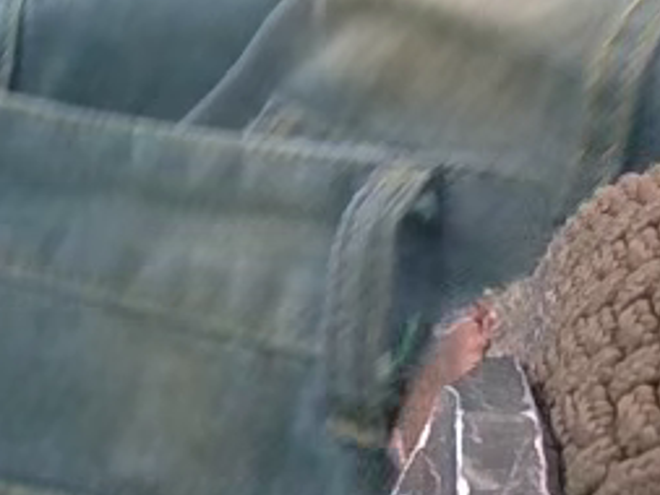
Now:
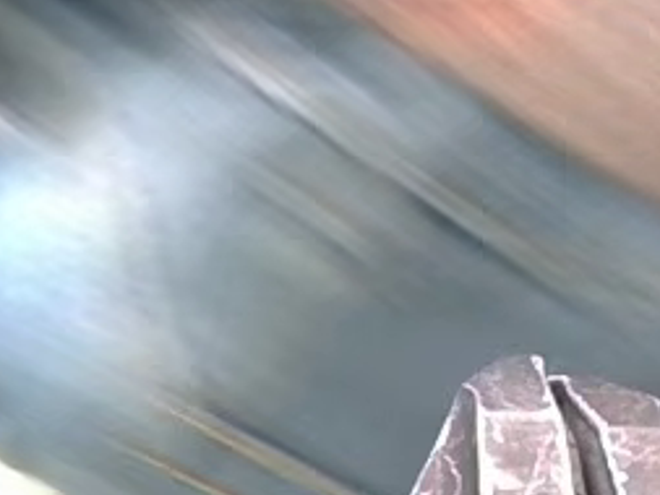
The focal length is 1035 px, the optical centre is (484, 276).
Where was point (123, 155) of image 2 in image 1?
out of view
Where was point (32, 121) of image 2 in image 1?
out of view
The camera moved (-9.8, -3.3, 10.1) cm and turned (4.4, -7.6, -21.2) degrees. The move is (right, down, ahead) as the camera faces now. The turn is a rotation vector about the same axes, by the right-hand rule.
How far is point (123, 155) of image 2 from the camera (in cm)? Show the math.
Match in image 1: out of view, so can't triangulate
Estimated depth ≈ 15.7 cm
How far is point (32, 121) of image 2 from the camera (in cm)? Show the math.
Match in image 1: out of view, so can't triangulate
Estimated depth ≈ 16.2 cm
